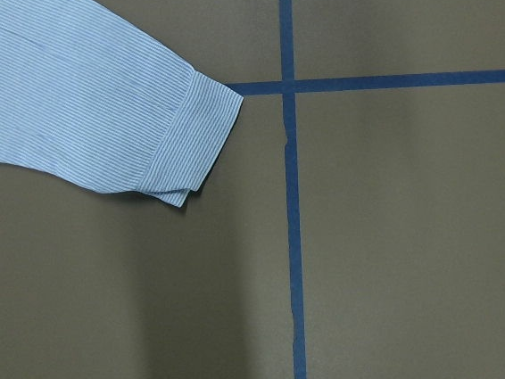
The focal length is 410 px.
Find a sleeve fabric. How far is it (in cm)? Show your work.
Position in the image: (105, 111)
Edges: (61, 178), (127, 23)
Apparent size = sqrt((127 - 61)**2 + (178 - 23)**2) = 168 px
Actual size ~ 13.4 cm
Distance from the camera = focal length * actual size / apparent size = 410 * 13.4 / 168 = 32.7 cm
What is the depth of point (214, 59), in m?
0.326
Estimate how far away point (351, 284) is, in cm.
32.9
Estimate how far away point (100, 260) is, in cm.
33.1
